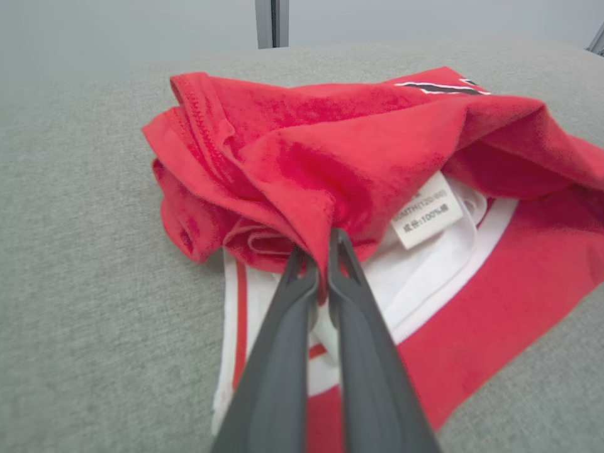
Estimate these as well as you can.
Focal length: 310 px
Input: how far away is the garment at (369, 158) from the camera in this shot
Output: 102 millimetres
Input: what is distance of the spot at (21, 134) to the camera
Output: 200 millimetres
Input: Say the depth of the spot at (590, 232).
Output: 130 millimetres
Input: Calculate the distance from the spot at (562, 176) to the garment at (369, 158).
Output: 92 millimetres
Input: If I drew a straight line from the spot at (549, 128) to the spot at (206, 94), how long would it be?
Output: 141 millimetres
Input: how far away is the spot at (562, 176) from the camera in this shot
Output: 120 millimetres
